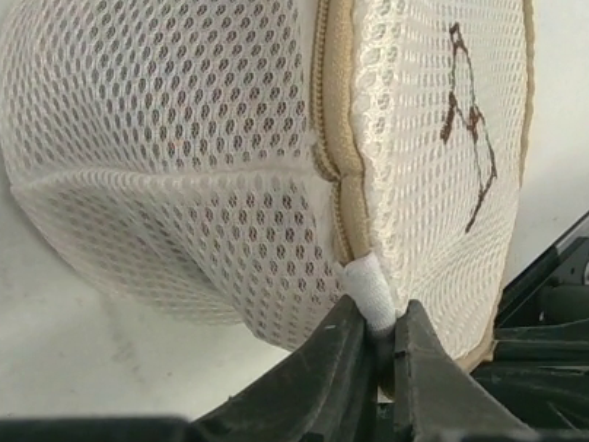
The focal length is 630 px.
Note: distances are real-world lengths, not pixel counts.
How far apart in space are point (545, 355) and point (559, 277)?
30.0 cm

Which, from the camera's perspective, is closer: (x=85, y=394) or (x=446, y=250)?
(x=446, y=250)

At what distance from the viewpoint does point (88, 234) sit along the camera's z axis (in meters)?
0.223

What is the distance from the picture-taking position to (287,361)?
0.102 meters

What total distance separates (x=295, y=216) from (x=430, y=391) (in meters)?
0.057

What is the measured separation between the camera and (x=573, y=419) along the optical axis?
0.698 ft

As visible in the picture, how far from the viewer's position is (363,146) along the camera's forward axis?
0.120m

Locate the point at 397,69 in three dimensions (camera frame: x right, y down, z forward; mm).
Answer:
(21, -30, 126)

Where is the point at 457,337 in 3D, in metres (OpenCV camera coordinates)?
(0.051, 0.036, 0.191)

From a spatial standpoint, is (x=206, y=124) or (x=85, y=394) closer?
(x=206, y=124)

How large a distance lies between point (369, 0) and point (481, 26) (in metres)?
0.079

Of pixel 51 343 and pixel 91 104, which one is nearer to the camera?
pixel 91 104

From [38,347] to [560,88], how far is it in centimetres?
44.0

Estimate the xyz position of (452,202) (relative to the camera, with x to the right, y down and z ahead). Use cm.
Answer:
(4.5, -0.5, 17.5)

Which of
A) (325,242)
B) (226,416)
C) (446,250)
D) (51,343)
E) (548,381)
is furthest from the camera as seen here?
(51,343)

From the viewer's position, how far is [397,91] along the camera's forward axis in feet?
0.413

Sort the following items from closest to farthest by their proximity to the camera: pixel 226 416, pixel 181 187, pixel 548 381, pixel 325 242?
pixel 226 416 < pixel 325 242 < pixel 181 187 < pixel 548 381

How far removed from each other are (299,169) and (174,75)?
1.68 inches

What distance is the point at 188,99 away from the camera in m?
0.148

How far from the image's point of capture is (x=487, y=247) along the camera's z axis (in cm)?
20.8

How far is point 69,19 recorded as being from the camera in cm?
18.1

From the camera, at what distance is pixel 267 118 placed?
13.3 centimetres

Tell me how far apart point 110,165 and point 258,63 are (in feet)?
0.200
